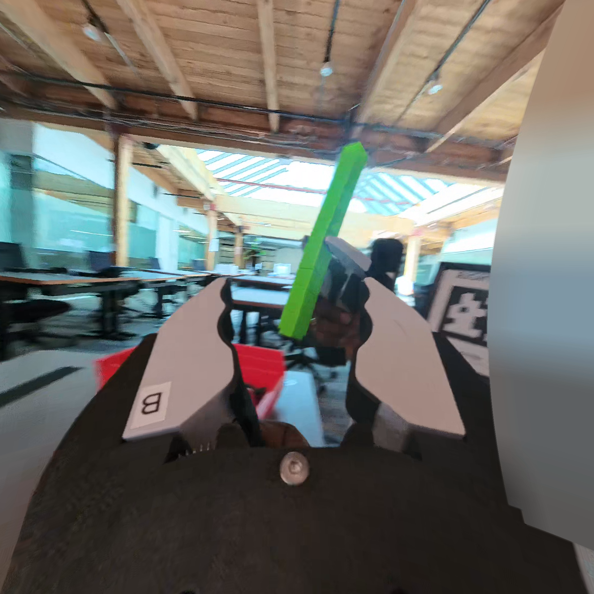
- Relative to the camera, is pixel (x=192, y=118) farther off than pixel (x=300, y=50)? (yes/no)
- yes
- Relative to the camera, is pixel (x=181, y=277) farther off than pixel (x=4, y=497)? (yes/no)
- yes
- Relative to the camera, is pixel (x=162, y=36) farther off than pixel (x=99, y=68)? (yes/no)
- no
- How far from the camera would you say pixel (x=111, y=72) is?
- Close to 3.46 meters.
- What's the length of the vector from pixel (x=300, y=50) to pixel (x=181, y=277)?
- Straight line: 3.40 meters.
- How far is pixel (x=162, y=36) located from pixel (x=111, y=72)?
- About 1.29 meters apart.
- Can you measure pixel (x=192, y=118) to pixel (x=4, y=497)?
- About 4.82 meters, straight-line.
